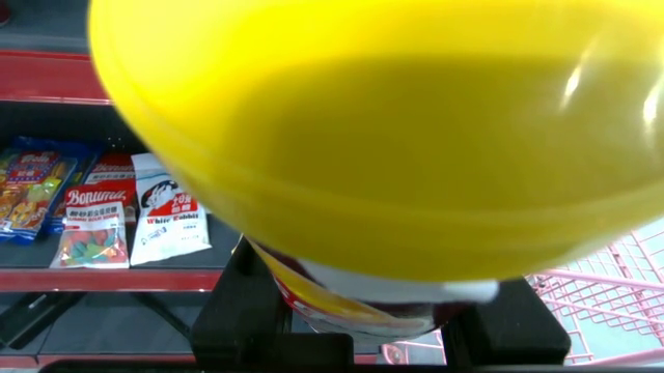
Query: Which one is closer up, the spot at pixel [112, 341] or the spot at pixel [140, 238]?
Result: the spot at pixel [140, 238]
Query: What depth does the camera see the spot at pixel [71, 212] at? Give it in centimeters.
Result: roughly 61.8 cm
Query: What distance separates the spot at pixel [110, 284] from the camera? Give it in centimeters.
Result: roughly 60.0 cm
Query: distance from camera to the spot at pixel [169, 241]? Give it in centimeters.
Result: roughly 61.1 cm
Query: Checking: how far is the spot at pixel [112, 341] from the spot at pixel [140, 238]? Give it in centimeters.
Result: roughly 47.4 cm
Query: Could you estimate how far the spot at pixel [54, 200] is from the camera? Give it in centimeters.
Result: roughly 64.0 cm
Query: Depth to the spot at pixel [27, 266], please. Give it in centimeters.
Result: roughly 58.7 cm
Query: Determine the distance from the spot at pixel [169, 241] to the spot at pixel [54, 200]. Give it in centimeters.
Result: roughly 24.5 cm
